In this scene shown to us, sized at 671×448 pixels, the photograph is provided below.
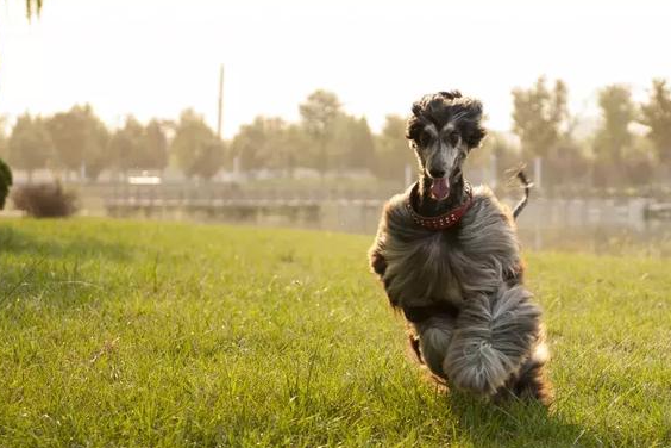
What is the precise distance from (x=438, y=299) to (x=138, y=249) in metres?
9.04

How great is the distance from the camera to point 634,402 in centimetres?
403

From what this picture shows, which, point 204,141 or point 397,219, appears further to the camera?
point 204,141

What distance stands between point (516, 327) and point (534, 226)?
1092 inches

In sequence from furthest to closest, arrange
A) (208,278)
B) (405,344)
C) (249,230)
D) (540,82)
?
1. (540,82)
2. (249,230)
3. (208,278)
4. (405,344)

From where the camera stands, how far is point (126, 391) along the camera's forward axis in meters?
3.85

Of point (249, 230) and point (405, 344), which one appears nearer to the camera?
point (405, 344)

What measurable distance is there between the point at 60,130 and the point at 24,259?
70.2 meters

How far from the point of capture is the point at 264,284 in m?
8.33

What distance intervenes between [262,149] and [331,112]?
324 inches

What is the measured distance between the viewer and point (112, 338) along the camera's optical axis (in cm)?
513

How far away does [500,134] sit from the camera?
75115 mm

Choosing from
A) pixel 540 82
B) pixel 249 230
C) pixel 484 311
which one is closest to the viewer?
pixel 484 311

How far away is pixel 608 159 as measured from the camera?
67690 mm

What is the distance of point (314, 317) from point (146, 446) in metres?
3.05

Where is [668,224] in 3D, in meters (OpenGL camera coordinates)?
(15.76, -0.03, -36.80)

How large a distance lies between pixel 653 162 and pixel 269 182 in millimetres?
35270

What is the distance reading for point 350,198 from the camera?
2063 inches

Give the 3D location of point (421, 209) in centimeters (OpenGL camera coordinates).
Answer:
(41, 7, -373)

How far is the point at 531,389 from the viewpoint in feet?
12.8

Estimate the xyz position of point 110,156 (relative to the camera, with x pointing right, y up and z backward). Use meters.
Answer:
(-21.64, 6.46, -75.32)

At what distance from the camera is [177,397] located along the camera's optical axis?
3.81m

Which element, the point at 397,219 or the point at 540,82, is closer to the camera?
the point at 397,219
